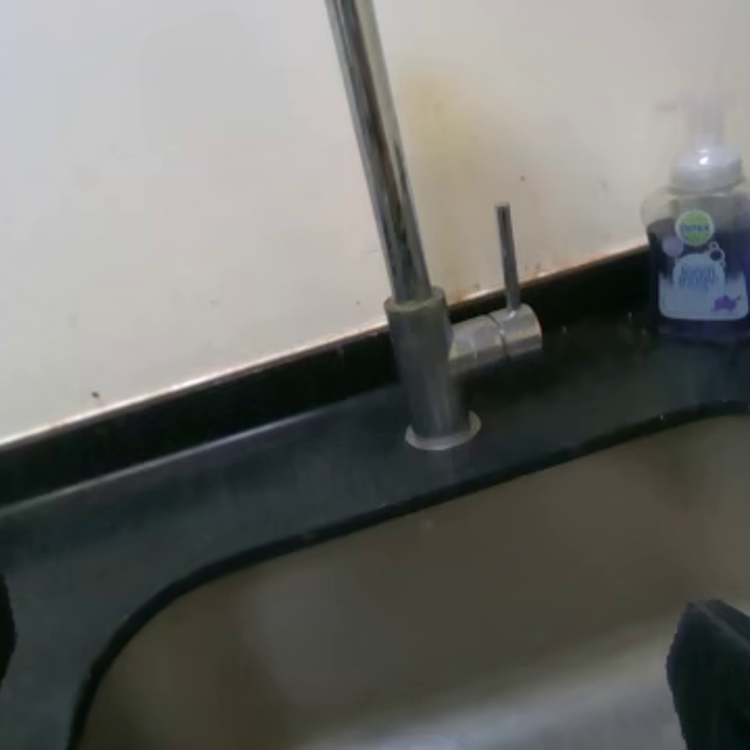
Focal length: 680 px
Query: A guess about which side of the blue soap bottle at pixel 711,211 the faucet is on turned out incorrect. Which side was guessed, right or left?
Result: right
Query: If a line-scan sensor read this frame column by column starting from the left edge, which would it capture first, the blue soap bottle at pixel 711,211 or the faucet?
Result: the faucet
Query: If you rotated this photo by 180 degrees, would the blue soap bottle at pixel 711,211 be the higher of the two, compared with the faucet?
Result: no
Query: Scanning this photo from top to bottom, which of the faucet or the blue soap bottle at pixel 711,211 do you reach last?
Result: the faucet
